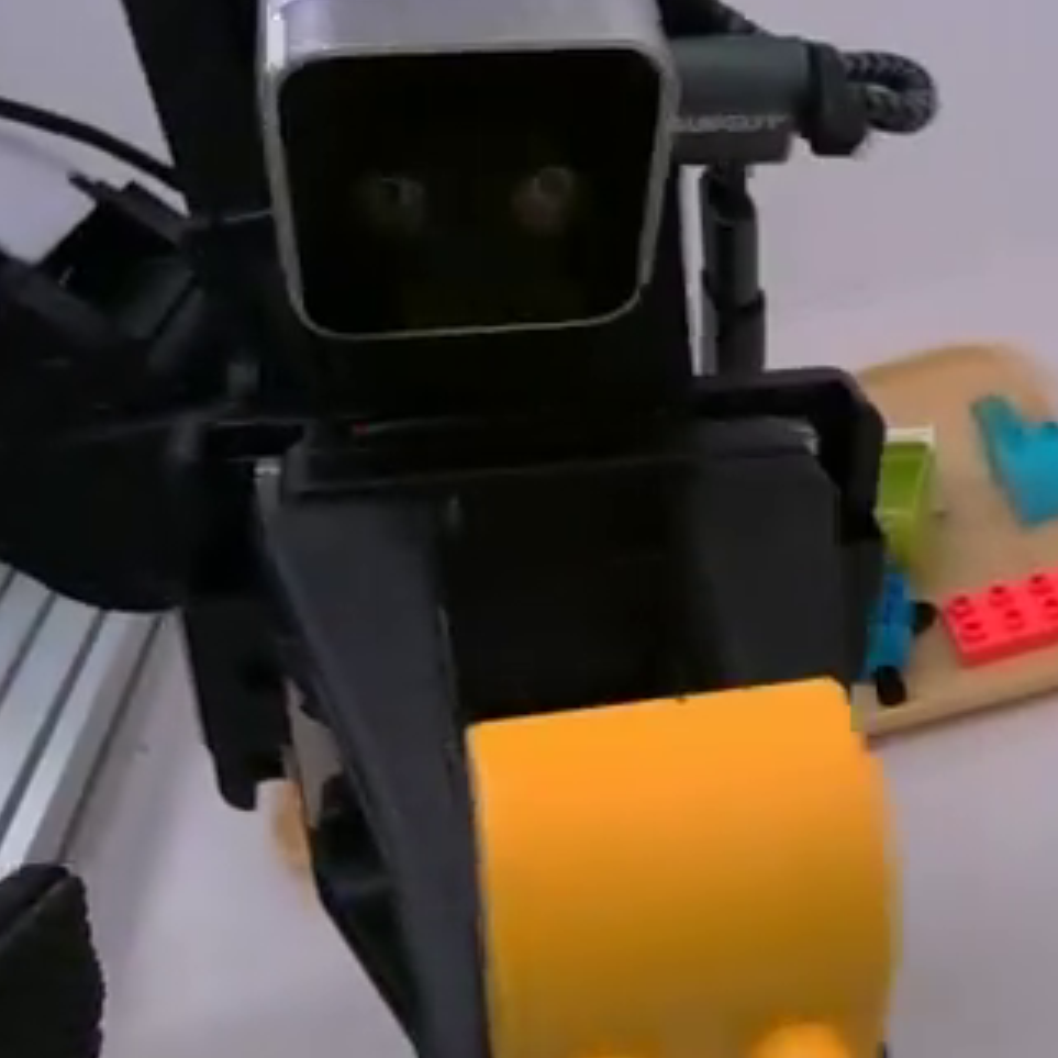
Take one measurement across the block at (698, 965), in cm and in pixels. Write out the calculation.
Actual size ≈ 3.1 cm
Endpoints: (490, 982), (897, 950)
Size in the image = sqrt((897 - 490)^2 + (982 - 950)^2) = 408 px
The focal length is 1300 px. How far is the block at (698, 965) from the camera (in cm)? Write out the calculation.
Depth = focal length * actual size / size in the image = 1300 * 3.1 / 408 = 9.9 cm
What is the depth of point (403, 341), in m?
0.170
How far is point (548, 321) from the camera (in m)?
0.157
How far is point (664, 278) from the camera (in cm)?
17.0
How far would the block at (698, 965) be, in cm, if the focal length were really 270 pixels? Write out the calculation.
Depth = focal length * actual size / size in the image = 270 * 3.1 / 408 = 2.1 cm
